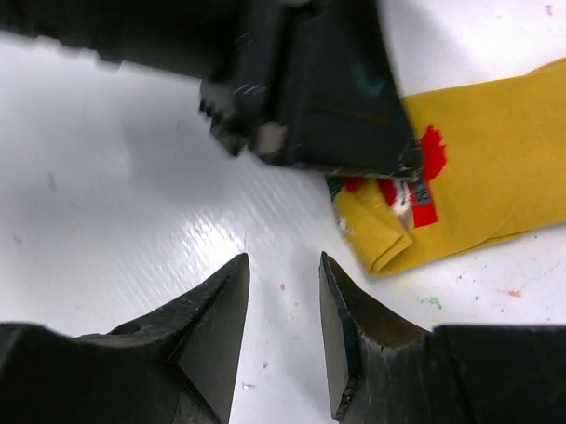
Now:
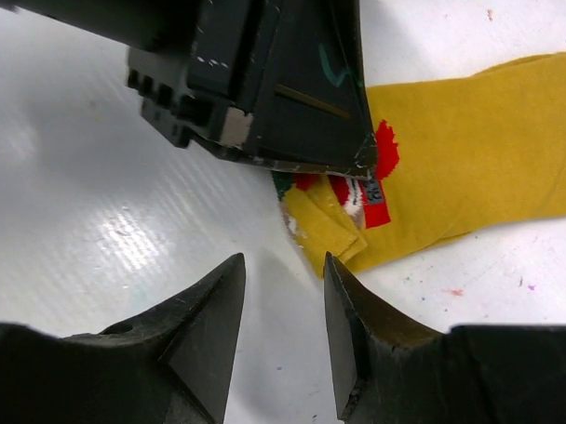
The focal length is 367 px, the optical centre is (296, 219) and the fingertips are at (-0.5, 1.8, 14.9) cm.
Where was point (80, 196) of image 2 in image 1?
[166, 203]
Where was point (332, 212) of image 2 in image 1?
[378, 212]
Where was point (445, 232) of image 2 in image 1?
[496, 231]
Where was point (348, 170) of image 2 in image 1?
[392, 172]
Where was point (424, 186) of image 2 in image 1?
[472, 186]
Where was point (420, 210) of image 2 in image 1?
[469, 210]
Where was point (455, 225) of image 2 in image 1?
[507, 224]
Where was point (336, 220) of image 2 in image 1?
[382, 220]
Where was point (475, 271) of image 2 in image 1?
[535, 271]
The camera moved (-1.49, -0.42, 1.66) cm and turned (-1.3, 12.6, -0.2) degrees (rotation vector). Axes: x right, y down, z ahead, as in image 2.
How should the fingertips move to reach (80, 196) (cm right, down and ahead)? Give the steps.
In image 1: (166, 203)
Lens distortion: small, but the parallax is too slight for a reliable depth
Depth by eye ≈ 16.7 cm
Right of the camera = (x - centre x) * depth / focal length = (80 - 296) * 16.7 / 367 = -9.8 cm
Down from the camera = (y - centre y) * depth / focal length = (196 - 219) * 16.7 / 367 = -1.0 cm
From the fingertips = (right, down, depth) - fingertips = (-9.8, -1.0, 16.7) - (-0.5, 1.8, 14.9) = (-9.3, -2.8, 1.8) cm
Is that point where the fingertips would close? no
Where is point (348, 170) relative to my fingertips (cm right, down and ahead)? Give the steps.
In image 1: (392, 172)
Lens distortion: small
Without the rotation = (392, 172) rotated by (1.3, -12.6, 0.2) degrees = (310, 165)
Parallax in x = 310 - 348 = -38 px
Pixels from centre = 310 - 296 = 14 px
Depth = (focal length * move right - pixels from centre * move ahead) / parallax = (367 * (-1.49) - 14 * 1.66) / (-38) = (-546.83 - 23.24) / (-38) = -570.07 / (-38) = 15.0 cm
Right of the camera = (x - centre x) * depth / focal length = (348 - 296) * 15.0 / 367 = 2.1 cm
Down from the camera = (y - centre y) * depth / focal length = (170 - 219) * 15.0 / 367 = -2.0 cm
From the fingertips = (right, down, depth) - fingertips = (2.1, -2.0, 15.0) - (-0.5, 1.8, 14.9) = (2.6, -3.8, 0.1) cm
Is that point where the fingertips would close? no
